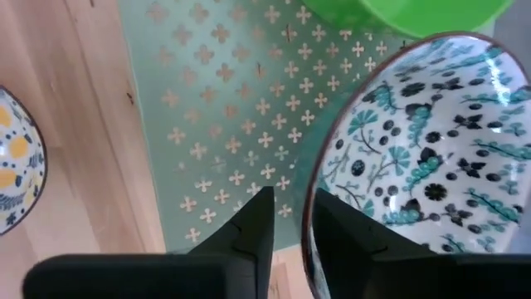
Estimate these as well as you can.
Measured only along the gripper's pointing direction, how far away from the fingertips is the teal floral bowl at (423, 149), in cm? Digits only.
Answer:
3.8
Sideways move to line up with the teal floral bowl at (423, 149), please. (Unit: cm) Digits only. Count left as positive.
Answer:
-7.2
